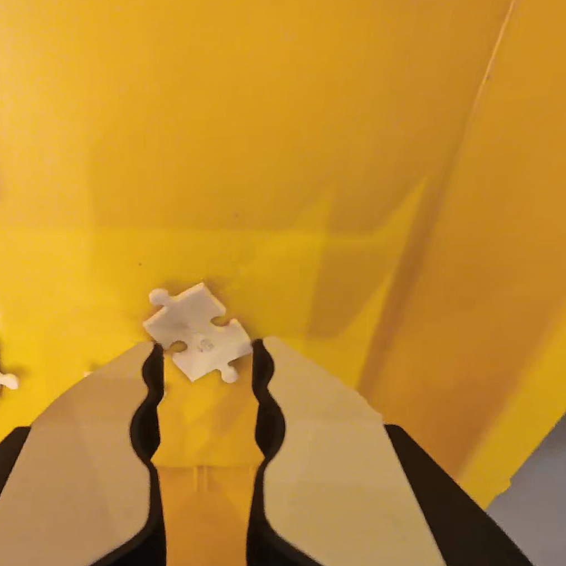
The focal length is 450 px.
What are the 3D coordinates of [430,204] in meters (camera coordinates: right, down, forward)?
(0.035, -0.017, 0.129)

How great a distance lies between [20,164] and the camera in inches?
4.16

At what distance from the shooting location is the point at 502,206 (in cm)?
10.8

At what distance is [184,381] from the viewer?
0.147 meters

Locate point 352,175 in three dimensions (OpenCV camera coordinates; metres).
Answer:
(0.015, -0.024, 0.122)

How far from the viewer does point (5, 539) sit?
56mm

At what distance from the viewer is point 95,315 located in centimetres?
12.9

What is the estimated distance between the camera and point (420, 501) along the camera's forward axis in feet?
0.244

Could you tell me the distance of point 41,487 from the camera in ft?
0.218

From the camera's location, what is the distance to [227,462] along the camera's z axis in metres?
0.172

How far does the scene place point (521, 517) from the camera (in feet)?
0.756

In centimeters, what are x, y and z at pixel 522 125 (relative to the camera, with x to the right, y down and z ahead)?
(4.4, -2.8, 10.5)
